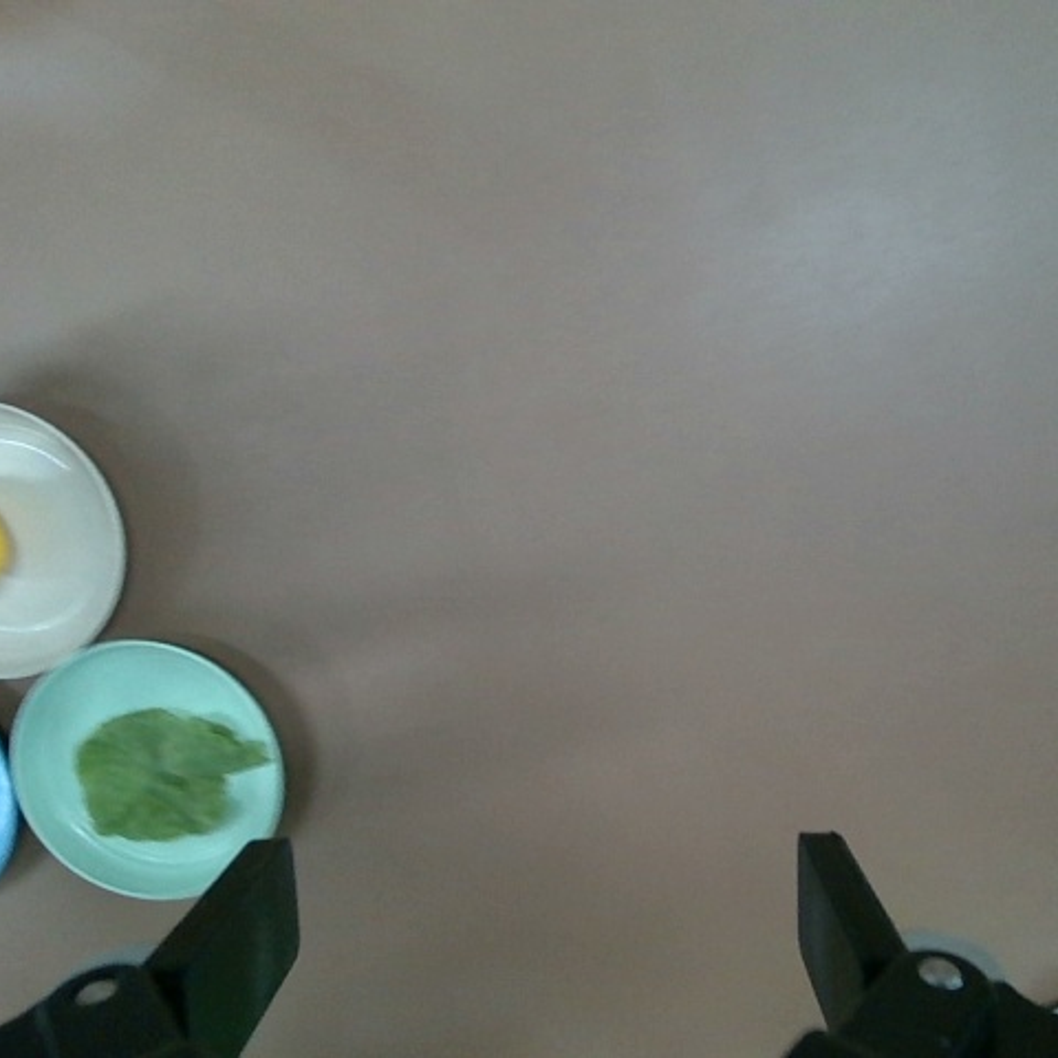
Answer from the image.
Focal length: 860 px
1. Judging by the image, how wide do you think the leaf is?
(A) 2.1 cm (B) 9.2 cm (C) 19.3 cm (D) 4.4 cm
(B) 9.2 cm
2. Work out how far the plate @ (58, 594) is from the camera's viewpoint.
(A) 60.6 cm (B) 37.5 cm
(A) 60.6 cm
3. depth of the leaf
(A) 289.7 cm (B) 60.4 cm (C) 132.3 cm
(B) 60.4 cm
